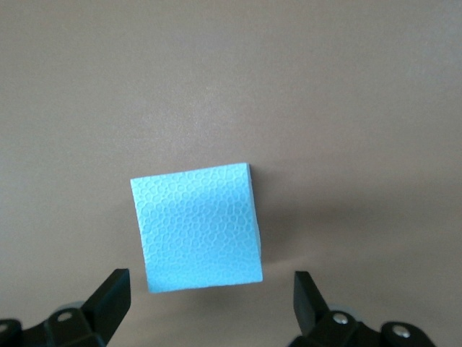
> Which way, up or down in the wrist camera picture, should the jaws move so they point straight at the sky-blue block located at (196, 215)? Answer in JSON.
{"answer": "up"}
